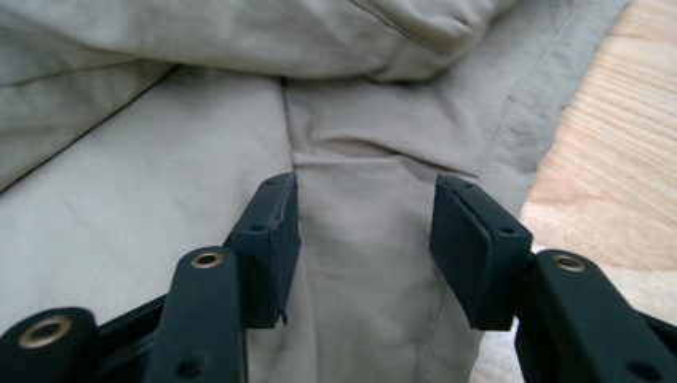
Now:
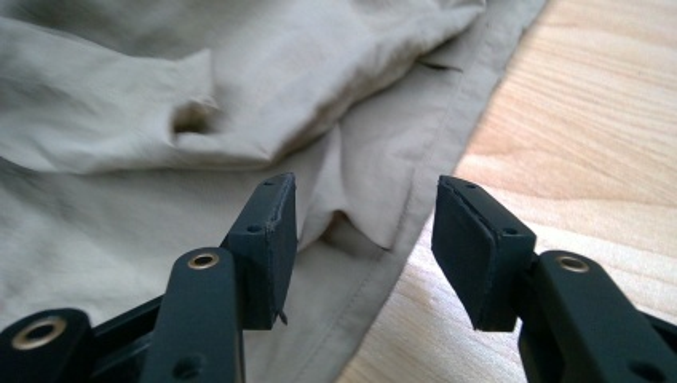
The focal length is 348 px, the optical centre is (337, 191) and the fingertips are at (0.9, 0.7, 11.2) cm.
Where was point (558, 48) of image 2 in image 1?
[624, 66]
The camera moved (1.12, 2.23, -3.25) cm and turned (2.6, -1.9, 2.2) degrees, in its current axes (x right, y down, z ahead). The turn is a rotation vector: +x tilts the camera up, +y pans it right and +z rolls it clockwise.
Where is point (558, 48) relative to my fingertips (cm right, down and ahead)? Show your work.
Match in image 1: (624, 66)
Lens distortion: small
Without the rotation = (624, 66) rotated by (-2.6, 1.9, -2.2) degrees = (634, 69)
Shift in x = 634 − 558 = 76 px
Pixels from centre = 634 − 337 = 297 px
Depth = (focal length × move right − pixels from centre × move ahead) ÷ shift = (348 × 1.12 − 297 × (-3.25)) ÷ 76 = (389.76 − (-965.25)) ÷ 76 = 1355.01 ÷ 76 = 17.8 cm
Right of the camera = (x − centre x) × depth ÷ focal length = (558 − 337) × 17.8 ÷ 348 = 11.3 cm
Down from the camera = (y − centre y) × depth ÷ focal length = (48 − 191) × 17.8 ÷ 348 = -7.3 cm
Offset = (right, down, depth) − fingertips = (11.3, -7.3, 17.8) − (0.9, 0.7, 11.2) = (10.4, -8.0, 6.6) cm
Between the fingers? no
